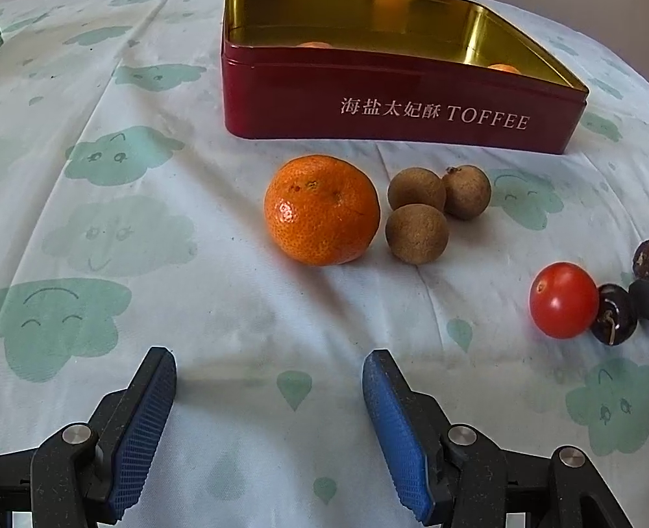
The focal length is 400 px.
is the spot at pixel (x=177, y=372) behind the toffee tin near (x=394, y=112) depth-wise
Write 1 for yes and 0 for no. 0
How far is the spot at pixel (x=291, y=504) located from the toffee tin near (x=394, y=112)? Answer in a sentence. The 3D distance between the spot at pixel (x=291, y=504) and the toffee tin near (x=394, y=112) comes to 18.4 centimetres.
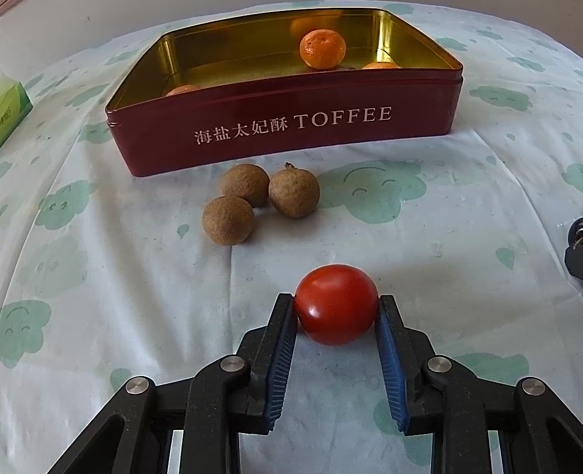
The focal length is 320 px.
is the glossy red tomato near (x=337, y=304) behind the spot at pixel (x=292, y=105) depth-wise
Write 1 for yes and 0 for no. 0
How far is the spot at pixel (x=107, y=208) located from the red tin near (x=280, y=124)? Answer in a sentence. The 3D distance between the spot at pixel (x=107, y=208) and the red tin near (x=280, y=124) comes to 12.3 centimetres.
